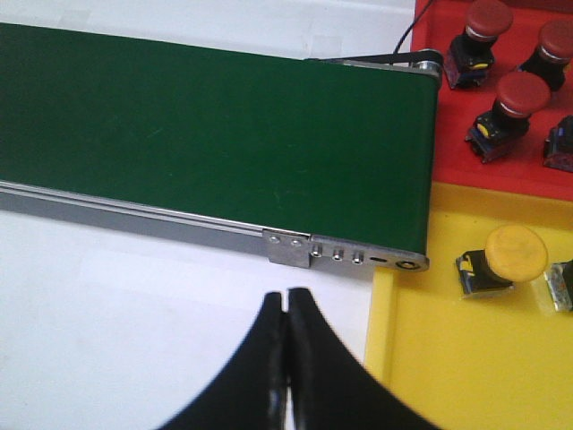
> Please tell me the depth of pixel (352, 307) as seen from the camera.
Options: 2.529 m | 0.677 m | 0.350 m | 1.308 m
0.350 m
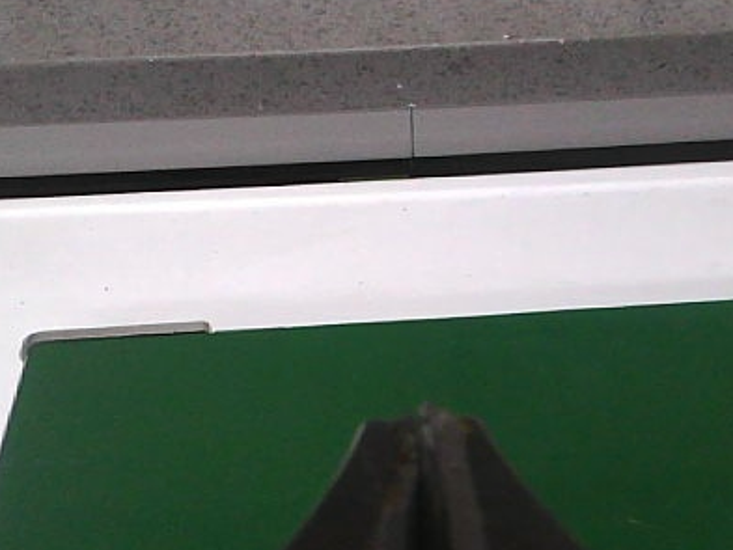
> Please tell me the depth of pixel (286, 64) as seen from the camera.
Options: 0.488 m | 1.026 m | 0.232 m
0.488 m
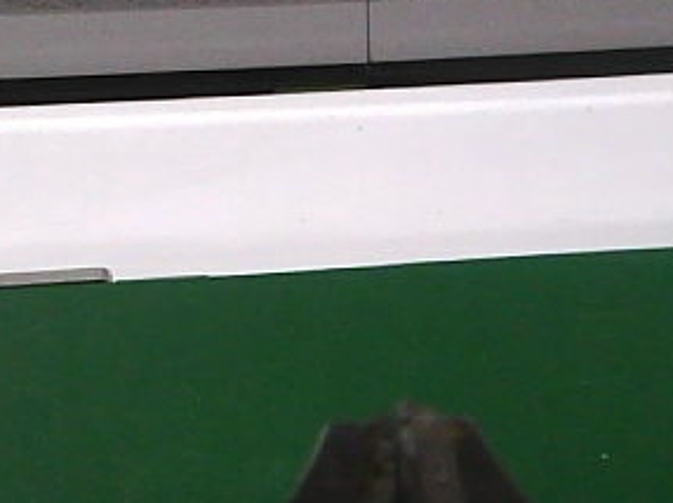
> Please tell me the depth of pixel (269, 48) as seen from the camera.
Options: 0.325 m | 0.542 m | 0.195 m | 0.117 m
0.542 m
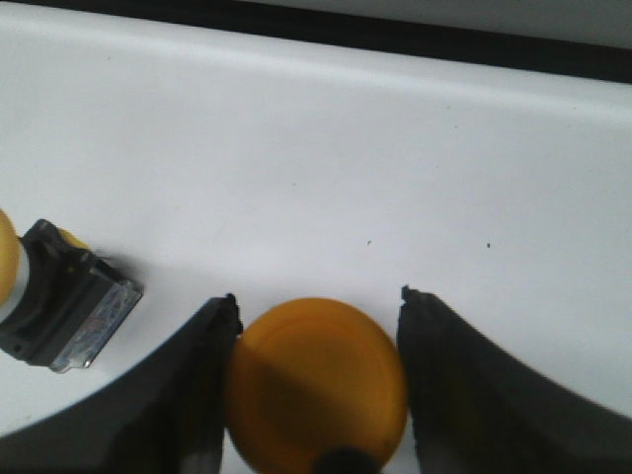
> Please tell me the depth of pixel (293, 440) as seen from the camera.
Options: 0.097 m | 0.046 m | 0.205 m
0.097 m
